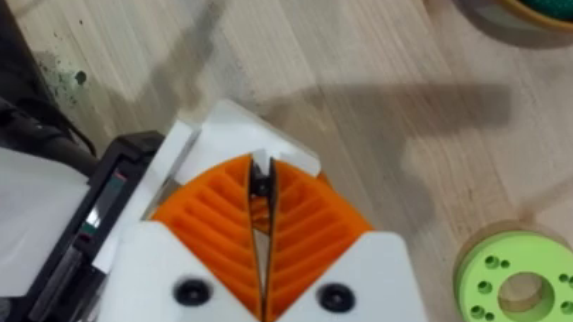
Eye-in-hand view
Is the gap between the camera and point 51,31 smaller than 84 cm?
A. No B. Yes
B
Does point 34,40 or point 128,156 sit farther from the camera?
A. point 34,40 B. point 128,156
A
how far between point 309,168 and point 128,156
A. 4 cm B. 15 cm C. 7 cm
C
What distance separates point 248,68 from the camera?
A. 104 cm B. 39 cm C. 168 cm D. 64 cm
B
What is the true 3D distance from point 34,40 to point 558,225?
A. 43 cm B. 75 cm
A
